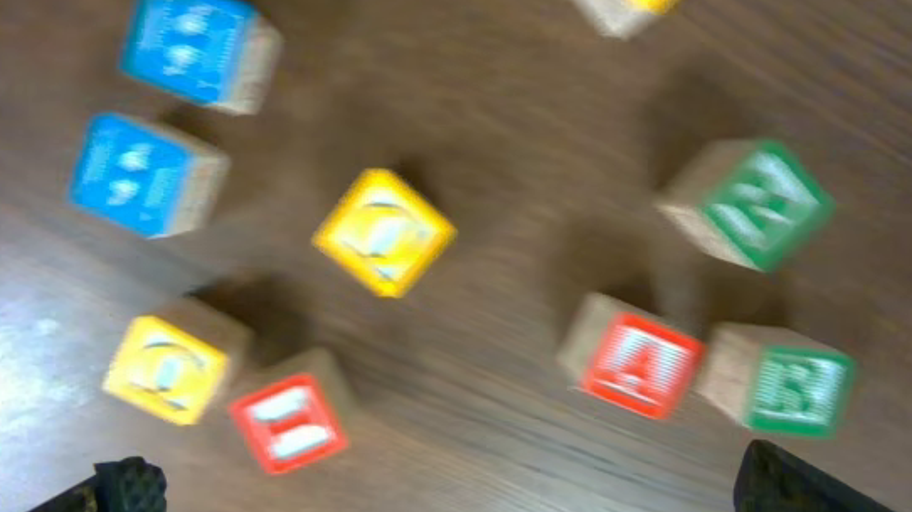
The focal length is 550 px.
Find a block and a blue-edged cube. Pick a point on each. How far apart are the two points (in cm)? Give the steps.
Block: at (386, 233), depth ~ 17.2 cm
Blue-edged cube: at (150, 174), depth ~ 16.9 cm
Offset in the image plane ~ 7.5 cm
Depth offset = 17.2 - 16.9 = 0.3 cm
Total distance = sqrt(offset in the image plane**2 + depth offset**2) = sqrt(7.5**2 + 0.3**2) = 7.5 cm
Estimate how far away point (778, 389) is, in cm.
18.2
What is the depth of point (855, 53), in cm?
18.8
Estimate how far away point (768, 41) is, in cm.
18.7
